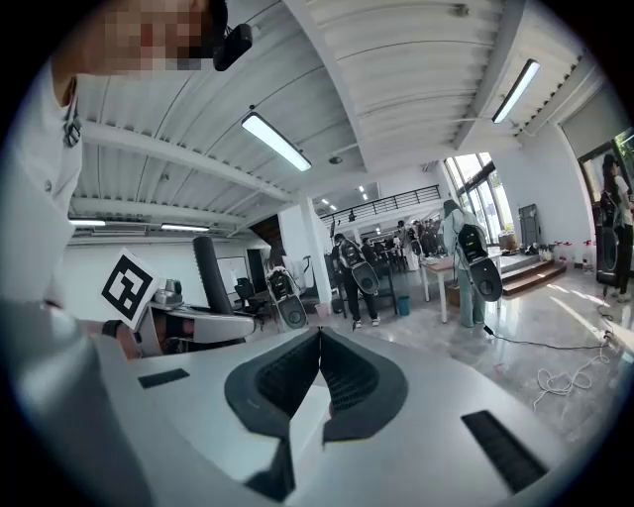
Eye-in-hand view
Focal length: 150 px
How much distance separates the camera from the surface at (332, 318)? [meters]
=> 2.843 m, roughly.
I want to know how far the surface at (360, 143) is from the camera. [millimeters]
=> Looks like 1789 mm.
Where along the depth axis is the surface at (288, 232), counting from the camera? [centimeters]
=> I'd estimate 378.5 cm.
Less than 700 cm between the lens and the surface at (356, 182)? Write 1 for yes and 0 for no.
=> 1
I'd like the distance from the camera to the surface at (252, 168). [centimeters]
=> Somewhere near 214.3 cm.
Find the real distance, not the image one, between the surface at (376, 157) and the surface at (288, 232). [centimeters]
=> Roughly 263.2 cm.
